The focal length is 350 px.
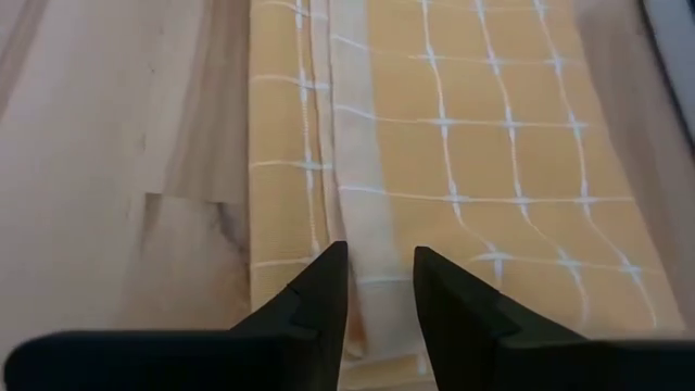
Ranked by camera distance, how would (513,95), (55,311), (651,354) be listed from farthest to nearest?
1. (513,95)
2. (55,311)
3. (651,354)

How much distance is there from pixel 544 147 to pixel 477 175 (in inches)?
1.86

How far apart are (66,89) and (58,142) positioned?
2.0 cm

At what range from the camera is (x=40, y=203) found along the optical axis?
0.107m

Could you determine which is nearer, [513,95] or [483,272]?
[483,272]

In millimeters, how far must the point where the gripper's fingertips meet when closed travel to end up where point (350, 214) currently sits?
25

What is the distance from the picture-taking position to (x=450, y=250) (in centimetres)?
13.6

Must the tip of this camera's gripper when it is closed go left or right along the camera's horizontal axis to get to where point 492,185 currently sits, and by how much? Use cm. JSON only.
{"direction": "right", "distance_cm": 5.5}

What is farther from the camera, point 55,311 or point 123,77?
point 123,77

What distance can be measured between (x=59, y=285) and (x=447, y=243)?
130mm

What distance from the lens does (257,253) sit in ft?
0.394

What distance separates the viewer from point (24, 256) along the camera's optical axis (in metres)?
0.102

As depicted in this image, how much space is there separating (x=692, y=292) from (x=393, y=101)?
0.195 m

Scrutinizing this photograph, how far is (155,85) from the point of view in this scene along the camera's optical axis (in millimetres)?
129

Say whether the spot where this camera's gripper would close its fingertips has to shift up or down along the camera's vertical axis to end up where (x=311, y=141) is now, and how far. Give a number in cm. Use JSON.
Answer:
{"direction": "up", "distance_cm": 4.0}

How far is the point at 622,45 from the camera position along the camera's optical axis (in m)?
0.235

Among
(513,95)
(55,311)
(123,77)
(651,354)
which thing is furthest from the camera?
(513,95)

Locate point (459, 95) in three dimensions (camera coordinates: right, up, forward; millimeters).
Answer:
(54, 48, 165)

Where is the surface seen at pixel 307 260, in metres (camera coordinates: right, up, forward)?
(-0.014, -0.022, 0.123)

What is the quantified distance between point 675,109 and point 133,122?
318mm

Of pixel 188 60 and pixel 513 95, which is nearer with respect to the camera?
pixel 188 60

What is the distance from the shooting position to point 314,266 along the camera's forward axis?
0.280 feet

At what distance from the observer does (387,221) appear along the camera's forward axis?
0.133 metres

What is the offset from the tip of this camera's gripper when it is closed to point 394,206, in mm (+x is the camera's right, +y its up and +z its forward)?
(8, 15, 27)

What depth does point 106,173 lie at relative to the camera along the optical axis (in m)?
0.115

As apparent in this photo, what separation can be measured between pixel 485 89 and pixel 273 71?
103 millimetres

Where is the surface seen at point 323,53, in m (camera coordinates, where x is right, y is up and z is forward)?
(-0.010, 0.061, 0.150)
